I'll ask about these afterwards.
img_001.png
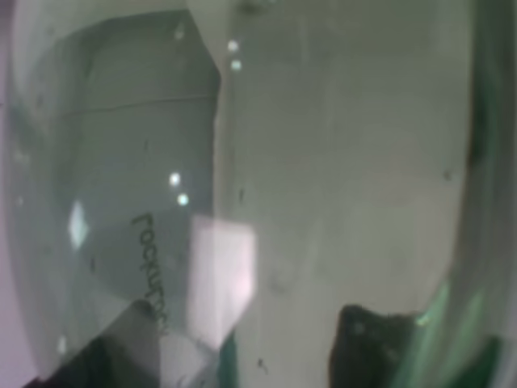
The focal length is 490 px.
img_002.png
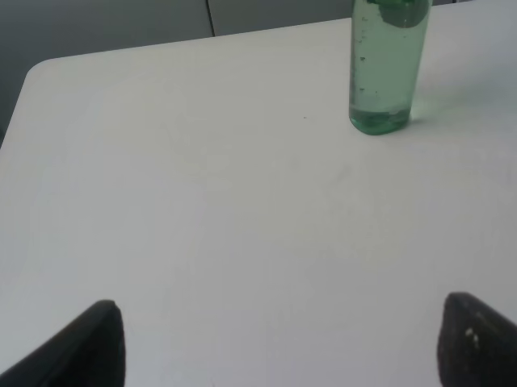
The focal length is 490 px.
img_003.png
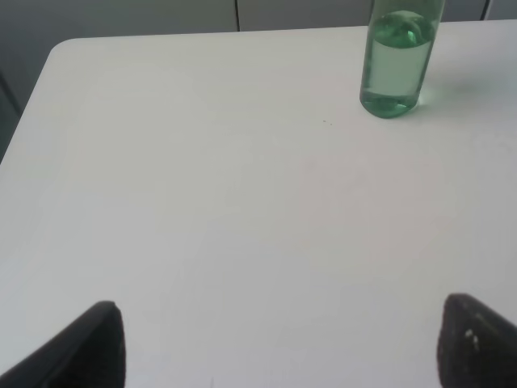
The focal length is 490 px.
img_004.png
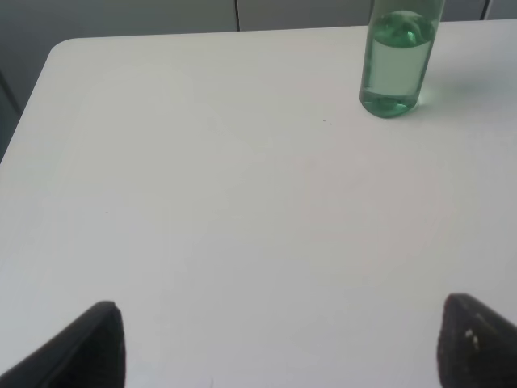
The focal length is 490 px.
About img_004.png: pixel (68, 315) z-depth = 38.4 cm
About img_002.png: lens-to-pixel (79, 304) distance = 39.2 cm
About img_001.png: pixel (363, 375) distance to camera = 8.5 cm
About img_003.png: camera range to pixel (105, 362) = 11.0 cm
